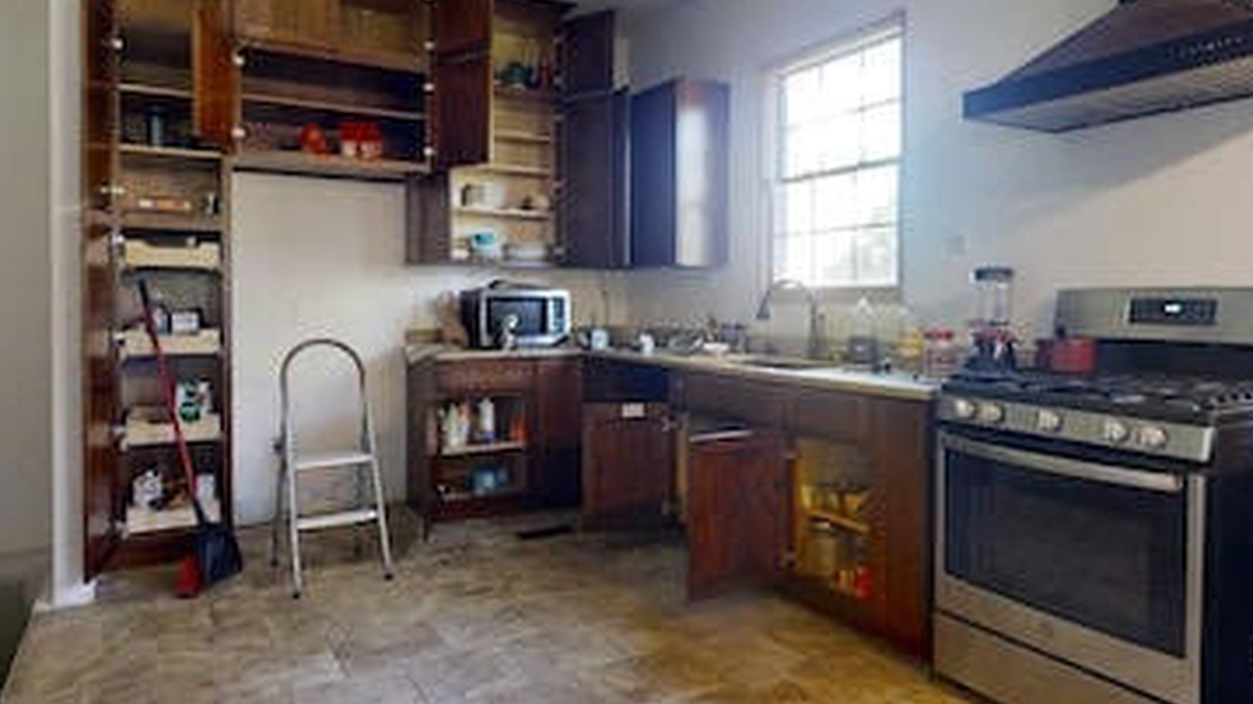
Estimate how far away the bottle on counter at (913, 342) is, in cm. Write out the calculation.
Edge pixels: (911, 305), (911, 372)
Actual size ~ 26.8 cm
Size in pixels = 372 - 305 = 67 px
Focal length ~ 840 px
Distance = focal length * actual size / size in pixels = 840 * 26.8 / 67 = 336.0 cm
